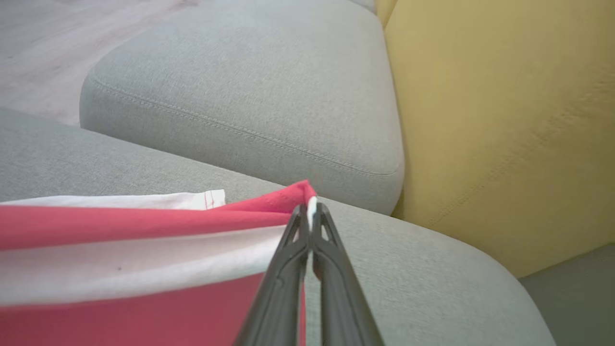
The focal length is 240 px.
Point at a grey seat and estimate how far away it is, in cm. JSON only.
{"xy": [248, 88], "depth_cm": 37.3}
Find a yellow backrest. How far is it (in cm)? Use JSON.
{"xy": [502, 64], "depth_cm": 32.8}
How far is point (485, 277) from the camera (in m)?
0.27
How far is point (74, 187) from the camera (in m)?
0.19
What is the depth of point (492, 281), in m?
0.27
